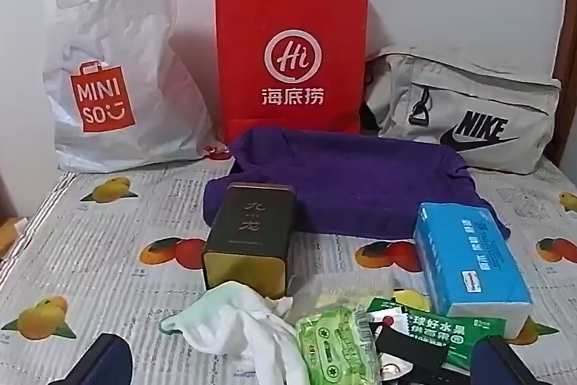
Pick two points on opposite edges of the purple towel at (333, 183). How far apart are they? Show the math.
Real span ≈ 34.4 cm
Endpoints: (227, 174), (480, 197)
Apparent span = √((480 - 227)² + (197 - 174)²) = 254 px
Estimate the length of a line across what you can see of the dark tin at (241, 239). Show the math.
Real span ≈ 8.0 cm
Endpoints: (207, 236), (290, 244)
Apparent span = √((290 - 207)² + (244 - 236)²) = 83 px
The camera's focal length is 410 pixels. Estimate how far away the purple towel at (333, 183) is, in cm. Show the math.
Depth = focal length · real span / apparent span = 410 · 34.4 / 254 = 55.5 cm
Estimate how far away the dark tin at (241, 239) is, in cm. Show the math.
Depth = focal length · real span / apparent span = 410 · 8.0 / 83 = 39.5 cm
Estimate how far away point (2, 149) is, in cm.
69.4
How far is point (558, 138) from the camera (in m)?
0.798
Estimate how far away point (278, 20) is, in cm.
54.2
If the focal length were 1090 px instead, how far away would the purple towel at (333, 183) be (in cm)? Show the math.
Depth = focal length · real span / apparent span = 1090 · 34.4 / 254 = 147.6 cm
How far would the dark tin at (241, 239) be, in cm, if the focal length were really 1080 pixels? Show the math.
Depth = focal length · real span / apparent span = 1080 · 8.0 / 83 = 104.1 cm
